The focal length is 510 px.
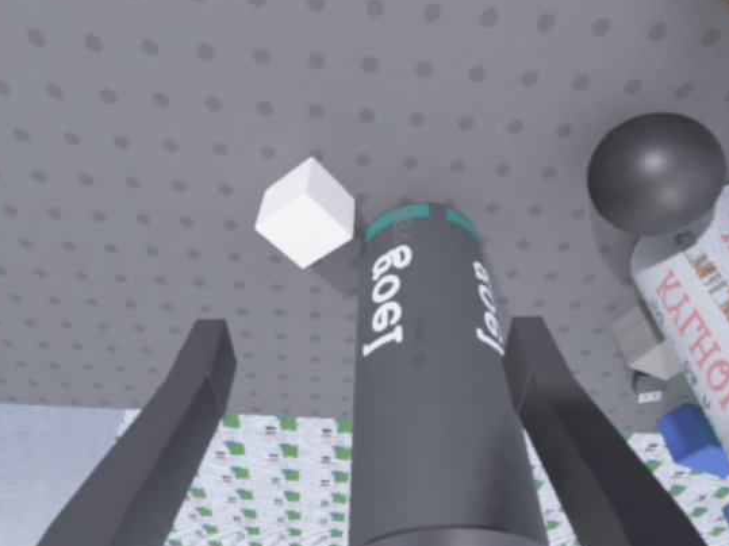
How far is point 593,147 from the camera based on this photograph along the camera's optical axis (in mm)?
193

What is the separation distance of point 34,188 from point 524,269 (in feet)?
0.702

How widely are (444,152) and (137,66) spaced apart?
4.46 inches

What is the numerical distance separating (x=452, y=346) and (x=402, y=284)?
0.032 meters

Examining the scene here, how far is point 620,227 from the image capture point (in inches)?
6.99

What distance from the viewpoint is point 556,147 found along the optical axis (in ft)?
0.636

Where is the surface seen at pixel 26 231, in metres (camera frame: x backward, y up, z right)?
(-0.228, 0.018, -0.149)

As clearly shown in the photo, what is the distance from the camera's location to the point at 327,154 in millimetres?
198

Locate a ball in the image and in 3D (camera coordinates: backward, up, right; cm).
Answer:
(656, 173), at (-15.8, 3.1, 9.1)

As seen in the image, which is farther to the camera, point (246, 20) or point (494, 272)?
point (494, 272)

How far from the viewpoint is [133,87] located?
18.1cm

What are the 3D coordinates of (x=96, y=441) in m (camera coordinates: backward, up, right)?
(-1.405, -0.454, -0.721)

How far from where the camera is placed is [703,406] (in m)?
0.179

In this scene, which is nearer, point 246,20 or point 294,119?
point 246,20

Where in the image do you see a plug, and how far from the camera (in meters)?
(648, 387), 0.287 meters

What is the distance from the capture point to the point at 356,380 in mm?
168

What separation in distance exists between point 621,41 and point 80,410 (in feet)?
4.766

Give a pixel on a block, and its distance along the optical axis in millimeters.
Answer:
[307,214], 186 millimeters

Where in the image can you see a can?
[436,418]

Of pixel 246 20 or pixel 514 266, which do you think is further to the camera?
pixel 514 266

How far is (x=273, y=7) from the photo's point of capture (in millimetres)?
162
